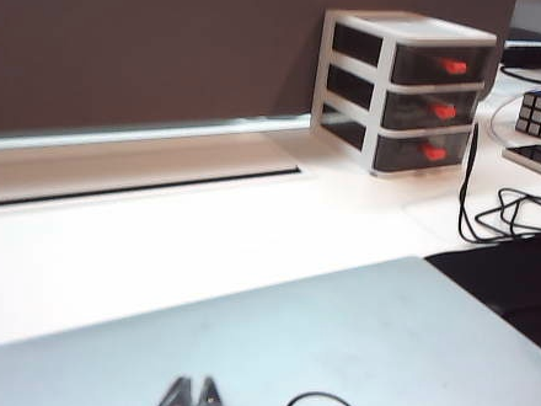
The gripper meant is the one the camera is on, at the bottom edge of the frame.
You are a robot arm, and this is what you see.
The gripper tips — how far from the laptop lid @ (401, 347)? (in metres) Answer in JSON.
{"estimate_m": 0.271}
